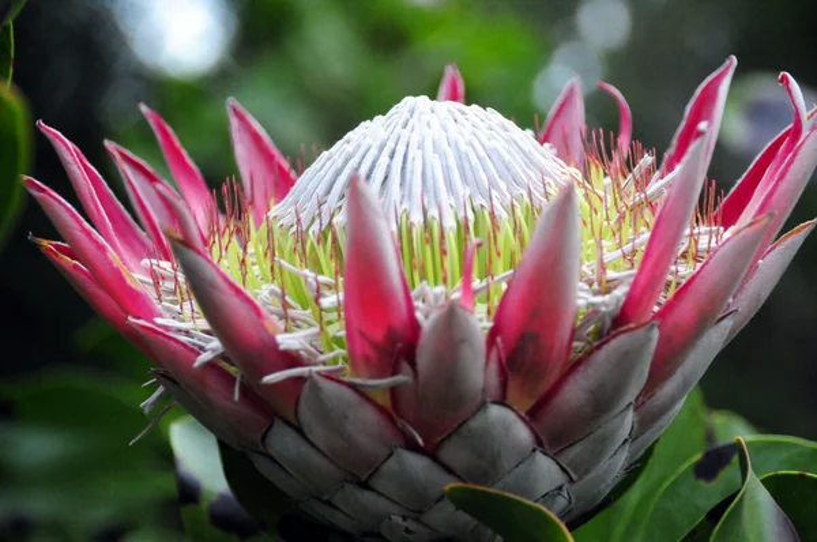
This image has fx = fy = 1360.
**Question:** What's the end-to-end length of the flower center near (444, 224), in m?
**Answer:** 0.114 m

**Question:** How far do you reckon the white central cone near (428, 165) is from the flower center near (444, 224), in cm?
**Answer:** 1.7 cm

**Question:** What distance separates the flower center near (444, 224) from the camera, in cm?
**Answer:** 26.8 cm

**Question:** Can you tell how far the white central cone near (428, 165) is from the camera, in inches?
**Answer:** 11.0 in

